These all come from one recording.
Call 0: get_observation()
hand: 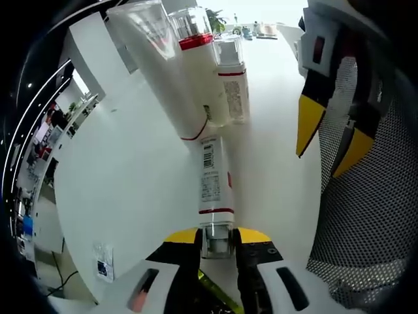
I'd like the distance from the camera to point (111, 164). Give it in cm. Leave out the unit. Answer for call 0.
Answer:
21.9
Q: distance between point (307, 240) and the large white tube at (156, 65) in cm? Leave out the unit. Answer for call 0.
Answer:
20.0
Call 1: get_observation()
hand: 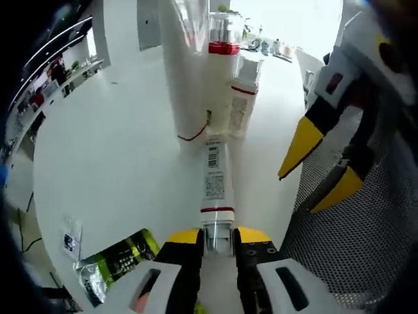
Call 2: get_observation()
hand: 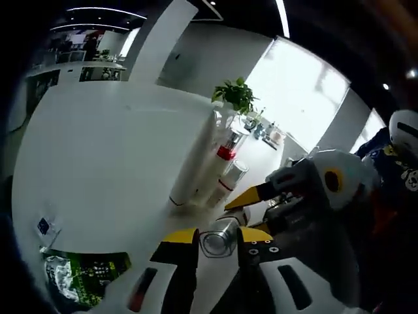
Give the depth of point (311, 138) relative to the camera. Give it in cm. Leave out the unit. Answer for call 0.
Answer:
8.4
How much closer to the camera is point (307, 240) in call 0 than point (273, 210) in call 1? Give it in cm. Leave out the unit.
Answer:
5.2
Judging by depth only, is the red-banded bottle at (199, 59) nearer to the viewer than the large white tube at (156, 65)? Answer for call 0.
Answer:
no
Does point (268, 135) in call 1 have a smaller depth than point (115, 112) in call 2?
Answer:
yes
